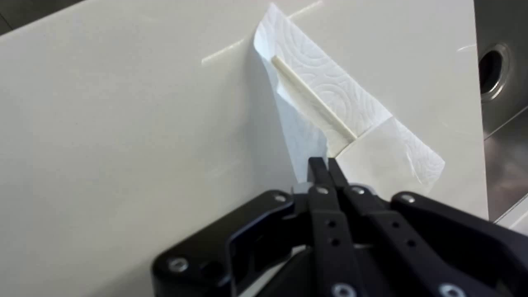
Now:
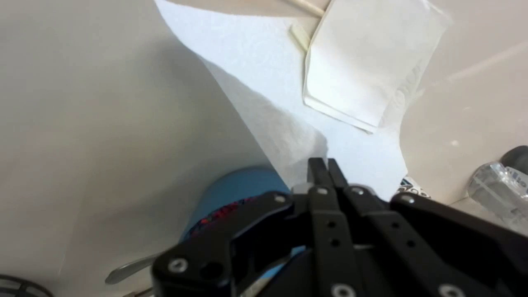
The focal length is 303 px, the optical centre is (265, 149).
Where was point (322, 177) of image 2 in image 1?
on the gripper
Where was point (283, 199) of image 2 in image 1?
on the gripper
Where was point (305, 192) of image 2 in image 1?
on the gripper
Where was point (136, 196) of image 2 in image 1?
out of view
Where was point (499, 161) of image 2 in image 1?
hidden
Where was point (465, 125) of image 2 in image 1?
hidden
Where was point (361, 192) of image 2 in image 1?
on the gripper
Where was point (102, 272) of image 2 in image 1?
out of view
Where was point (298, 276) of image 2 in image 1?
on the gripper
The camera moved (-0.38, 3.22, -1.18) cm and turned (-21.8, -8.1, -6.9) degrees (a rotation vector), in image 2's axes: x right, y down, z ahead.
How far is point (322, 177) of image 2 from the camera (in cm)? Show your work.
Match in image 1: it moves with the camera, so can't triangulate
Estimated depth ≈ 14.4 cm
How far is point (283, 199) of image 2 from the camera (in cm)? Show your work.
Match in image 1: it moves with the camera, so can't triangulate
Estimated depth ≈ 12.1 cm
